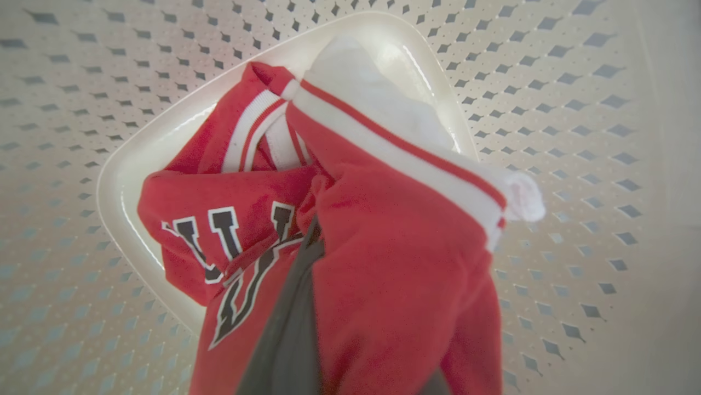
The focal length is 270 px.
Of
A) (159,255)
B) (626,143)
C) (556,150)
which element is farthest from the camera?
(159,255)

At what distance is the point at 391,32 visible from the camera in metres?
0.178

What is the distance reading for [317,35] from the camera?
0.532ft

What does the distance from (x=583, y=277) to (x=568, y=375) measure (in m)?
0.051

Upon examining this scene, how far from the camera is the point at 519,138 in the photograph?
0.168 meters

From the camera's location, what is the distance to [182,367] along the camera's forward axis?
17.1cm

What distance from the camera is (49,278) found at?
0.127 m

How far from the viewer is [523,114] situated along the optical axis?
6.20 inches

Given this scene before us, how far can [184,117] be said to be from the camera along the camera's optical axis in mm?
173

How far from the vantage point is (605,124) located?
0.118 meters

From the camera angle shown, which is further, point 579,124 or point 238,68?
point 238,68

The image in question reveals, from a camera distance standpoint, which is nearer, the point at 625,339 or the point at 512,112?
the point at 625,339

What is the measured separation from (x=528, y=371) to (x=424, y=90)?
18.0 cm

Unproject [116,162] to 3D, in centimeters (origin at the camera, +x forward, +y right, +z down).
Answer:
(16.8, -14.8, -1.8)

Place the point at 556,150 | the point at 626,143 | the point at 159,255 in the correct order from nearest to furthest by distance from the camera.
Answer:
the point at 626,143 → the point at 556,150 → the point at 159,255

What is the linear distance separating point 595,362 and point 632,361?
14 mm

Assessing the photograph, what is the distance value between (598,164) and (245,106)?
0.630 feet

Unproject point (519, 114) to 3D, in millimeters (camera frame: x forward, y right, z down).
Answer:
(159, 103, -46)

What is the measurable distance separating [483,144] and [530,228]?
65mm

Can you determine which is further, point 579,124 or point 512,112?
point 512,112

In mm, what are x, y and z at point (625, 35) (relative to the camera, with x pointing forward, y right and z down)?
(94, 105, -59)

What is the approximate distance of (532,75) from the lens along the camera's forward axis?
14.0cm

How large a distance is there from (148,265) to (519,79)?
0.264 m
